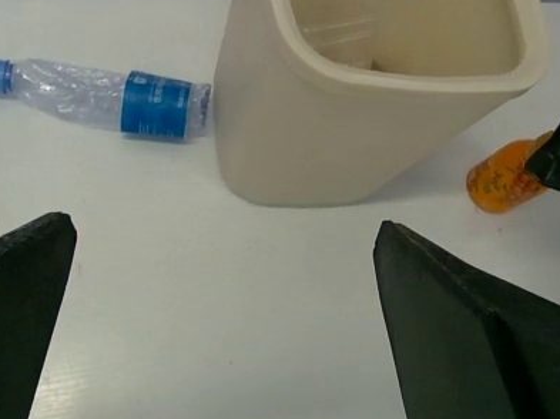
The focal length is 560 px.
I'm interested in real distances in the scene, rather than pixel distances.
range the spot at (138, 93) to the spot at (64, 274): 407 millimetres
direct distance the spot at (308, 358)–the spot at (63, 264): 428 millimetres
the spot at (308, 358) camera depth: 545 millimetres
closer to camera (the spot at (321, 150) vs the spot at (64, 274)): the spot at (64, 274)
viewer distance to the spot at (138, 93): 525 millimetres
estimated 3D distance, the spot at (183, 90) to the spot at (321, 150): 174 millimetres
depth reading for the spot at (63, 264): 144 millimetres
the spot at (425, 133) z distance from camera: 426 millimetres
